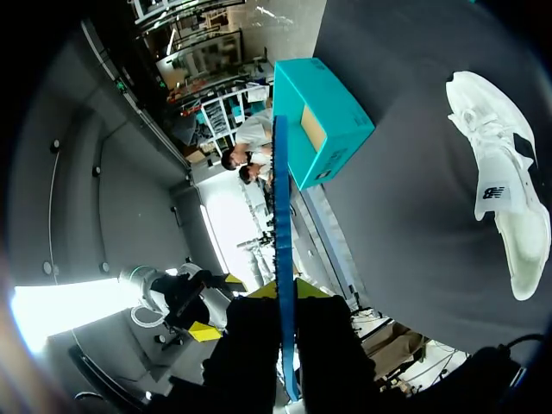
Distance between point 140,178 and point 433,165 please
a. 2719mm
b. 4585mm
b
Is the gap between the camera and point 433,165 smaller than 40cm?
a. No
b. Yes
b
